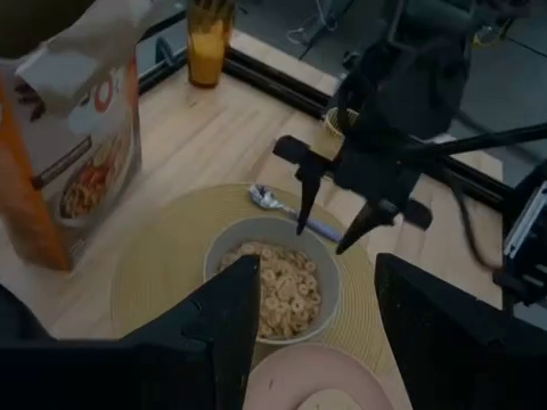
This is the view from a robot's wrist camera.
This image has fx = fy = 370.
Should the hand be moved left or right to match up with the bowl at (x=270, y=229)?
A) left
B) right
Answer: A
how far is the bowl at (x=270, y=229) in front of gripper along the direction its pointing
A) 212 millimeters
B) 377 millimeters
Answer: B
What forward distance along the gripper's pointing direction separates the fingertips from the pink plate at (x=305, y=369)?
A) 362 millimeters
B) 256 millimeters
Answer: B
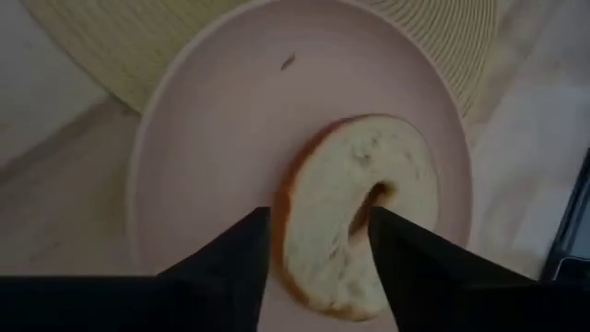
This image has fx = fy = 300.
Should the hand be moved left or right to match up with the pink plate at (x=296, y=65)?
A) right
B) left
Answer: B
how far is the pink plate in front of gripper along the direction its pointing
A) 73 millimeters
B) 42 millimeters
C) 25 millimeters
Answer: A
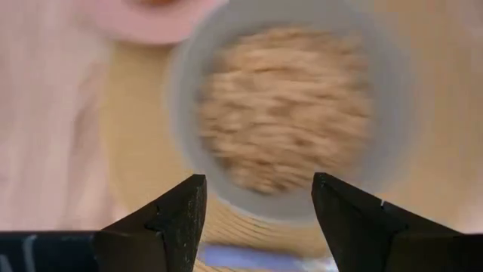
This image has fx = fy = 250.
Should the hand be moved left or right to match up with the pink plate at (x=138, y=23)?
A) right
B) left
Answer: B
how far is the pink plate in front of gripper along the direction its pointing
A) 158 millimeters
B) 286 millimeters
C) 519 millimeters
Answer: A
